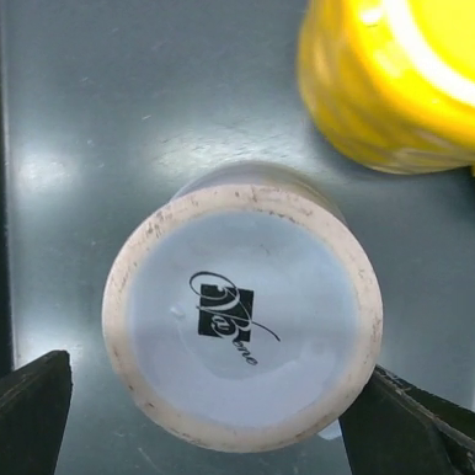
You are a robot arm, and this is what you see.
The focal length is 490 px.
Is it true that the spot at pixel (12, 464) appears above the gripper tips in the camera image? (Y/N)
N
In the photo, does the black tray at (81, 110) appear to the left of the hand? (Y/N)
Y
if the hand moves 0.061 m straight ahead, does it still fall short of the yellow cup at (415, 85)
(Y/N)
N
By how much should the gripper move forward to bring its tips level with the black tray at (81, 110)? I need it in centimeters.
10.7
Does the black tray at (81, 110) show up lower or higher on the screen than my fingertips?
higher
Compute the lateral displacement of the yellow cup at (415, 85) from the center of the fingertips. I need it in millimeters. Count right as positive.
49
